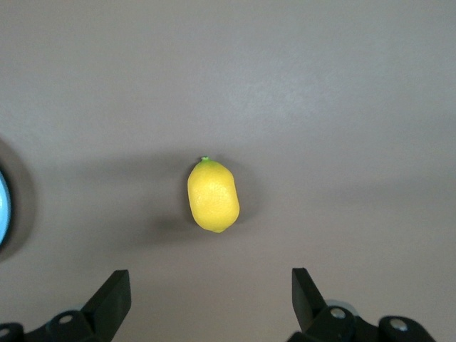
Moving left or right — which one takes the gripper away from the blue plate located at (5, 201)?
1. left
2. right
2
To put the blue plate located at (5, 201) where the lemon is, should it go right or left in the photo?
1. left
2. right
2
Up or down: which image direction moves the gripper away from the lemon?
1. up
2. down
2
